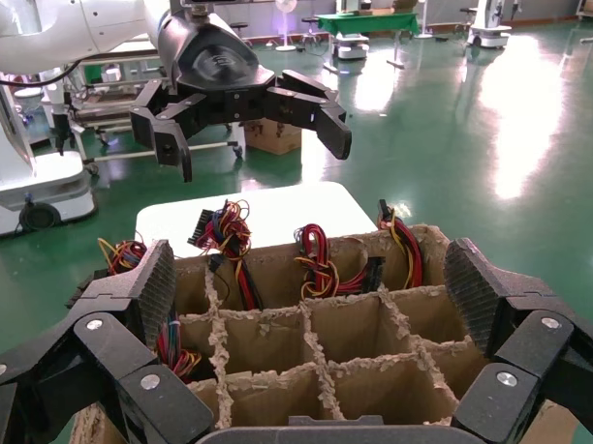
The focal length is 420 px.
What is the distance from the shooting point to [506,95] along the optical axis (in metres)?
4.70

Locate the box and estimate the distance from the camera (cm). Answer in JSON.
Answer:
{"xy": [281, 140], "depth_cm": 341.2}

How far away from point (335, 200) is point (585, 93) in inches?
192.55

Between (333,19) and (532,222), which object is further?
(333,19)

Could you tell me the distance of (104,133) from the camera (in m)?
3.84

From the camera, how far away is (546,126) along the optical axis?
12.881 ft

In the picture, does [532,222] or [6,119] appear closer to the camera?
[6,119]

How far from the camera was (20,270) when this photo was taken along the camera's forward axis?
2.22 meters

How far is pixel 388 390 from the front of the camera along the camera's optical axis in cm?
40.7

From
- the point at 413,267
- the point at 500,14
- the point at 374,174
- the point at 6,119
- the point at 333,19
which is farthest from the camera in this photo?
the point at 500,14

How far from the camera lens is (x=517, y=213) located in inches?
106.00

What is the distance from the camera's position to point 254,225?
1.05 metres

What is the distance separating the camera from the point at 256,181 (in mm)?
3060

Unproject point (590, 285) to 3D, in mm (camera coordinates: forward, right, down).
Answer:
(2127, 1454, 318)

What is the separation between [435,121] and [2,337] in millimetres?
3762

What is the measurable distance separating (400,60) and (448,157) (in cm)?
327.3

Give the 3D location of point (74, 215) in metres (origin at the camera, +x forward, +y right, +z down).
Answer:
(2.569, -1.385, -0.042)

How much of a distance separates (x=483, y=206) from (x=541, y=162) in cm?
91.6
